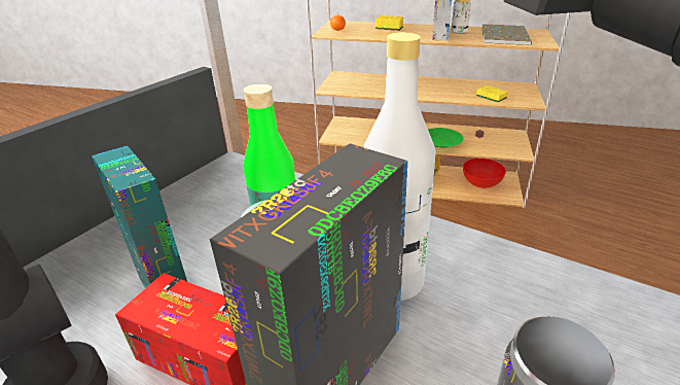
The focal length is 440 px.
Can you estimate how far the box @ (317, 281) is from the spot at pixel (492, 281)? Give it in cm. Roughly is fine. 32 centimetres
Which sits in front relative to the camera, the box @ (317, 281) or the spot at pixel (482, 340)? The box @ (317, 281)
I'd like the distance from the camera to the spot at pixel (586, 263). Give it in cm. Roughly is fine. 151 centimetres
